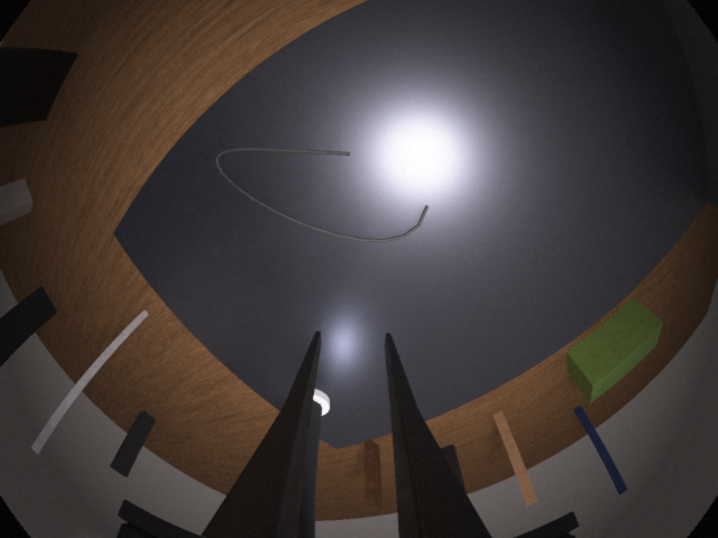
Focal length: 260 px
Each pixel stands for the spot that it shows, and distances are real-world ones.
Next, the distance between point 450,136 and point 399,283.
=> 231 millimetres
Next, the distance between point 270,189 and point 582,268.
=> 587 millimetres
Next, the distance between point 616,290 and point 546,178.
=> 394 millimetres
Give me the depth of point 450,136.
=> 313 millimetres
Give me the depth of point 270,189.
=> 344 millimetres
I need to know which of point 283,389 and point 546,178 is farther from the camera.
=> point 283,389
